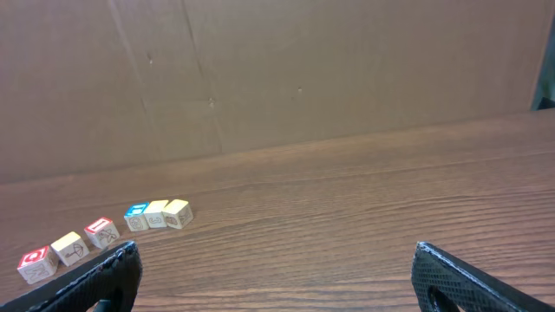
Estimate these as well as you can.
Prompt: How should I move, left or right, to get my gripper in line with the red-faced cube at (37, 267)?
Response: left

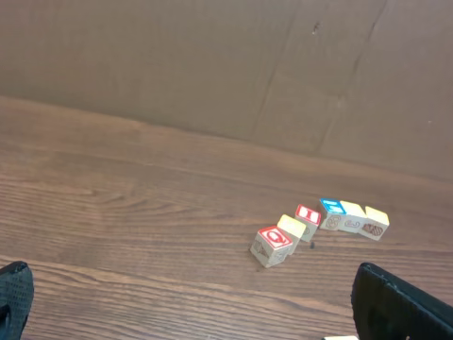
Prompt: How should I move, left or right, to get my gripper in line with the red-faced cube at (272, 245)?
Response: right

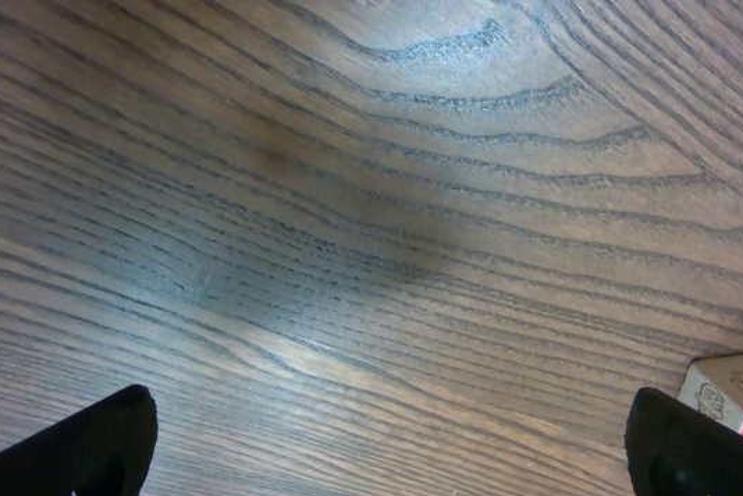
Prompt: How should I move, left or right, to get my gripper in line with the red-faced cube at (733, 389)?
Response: right

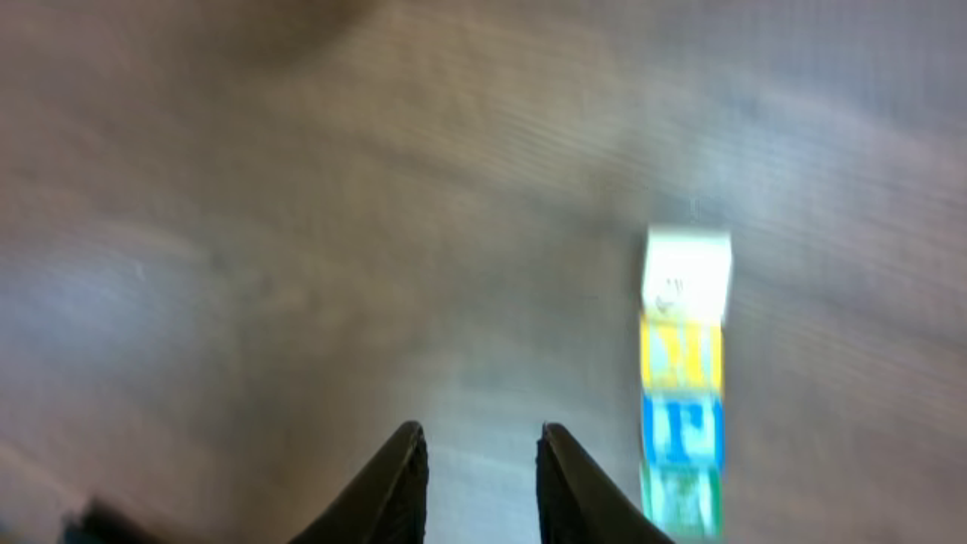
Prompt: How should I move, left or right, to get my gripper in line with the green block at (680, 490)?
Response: right

